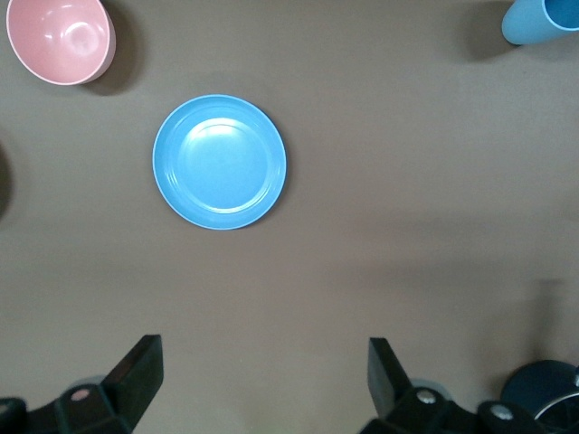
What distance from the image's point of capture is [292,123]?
0.52 meters

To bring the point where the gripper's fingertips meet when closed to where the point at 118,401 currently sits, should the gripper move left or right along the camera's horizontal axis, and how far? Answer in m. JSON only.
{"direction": "left", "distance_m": 0.046}

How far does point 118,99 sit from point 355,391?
615mm

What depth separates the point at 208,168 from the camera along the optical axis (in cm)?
53.0

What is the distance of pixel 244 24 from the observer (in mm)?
493

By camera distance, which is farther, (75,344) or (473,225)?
(75,344)

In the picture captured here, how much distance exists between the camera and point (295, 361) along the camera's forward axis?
0.60 metres

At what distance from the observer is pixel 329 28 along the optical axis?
1.607ft

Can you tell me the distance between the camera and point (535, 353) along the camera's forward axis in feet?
1.91

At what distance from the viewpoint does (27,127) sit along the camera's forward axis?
53.3cm

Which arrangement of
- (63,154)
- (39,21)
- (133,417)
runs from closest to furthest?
(133,417), (39,21), (63,154)

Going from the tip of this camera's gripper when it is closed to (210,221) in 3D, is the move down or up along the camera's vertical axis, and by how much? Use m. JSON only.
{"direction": "up", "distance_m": 0.054}

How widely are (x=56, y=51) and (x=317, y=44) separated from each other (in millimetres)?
373

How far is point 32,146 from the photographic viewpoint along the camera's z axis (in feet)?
1.77

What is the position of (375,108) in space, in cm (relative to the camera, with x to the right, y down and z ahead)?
(12.3, -16.1, 51.0)

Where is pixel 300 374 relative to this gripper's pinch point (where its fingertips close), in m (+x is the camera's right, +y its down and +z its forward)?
(0.026, 0.212, 0.442)

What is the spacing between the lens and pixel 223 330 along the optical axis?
0.59 m

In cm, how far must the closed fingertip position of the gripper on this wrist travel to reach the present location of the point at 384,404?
6.1

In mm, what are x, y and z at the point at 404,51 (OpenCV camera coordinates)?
(160, -236, 493)

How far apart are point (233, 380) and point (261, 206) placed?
318mm

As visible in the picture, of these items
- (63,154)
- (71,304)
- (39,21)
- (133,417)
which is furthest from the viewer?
(71,304)

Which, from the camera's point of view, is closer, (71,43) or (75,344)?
(71,43)

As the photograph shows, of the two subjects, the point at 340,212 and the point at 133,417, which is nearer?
the point at 133,417

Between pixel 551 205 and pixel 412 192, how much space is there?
215mm

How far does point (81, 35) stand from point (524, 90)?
25.16 inches

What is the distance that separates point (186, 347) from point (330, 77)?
49.9 centimetres

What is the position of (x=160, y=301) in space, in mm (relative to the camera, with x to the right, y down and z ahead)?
(-220, 140, 586)
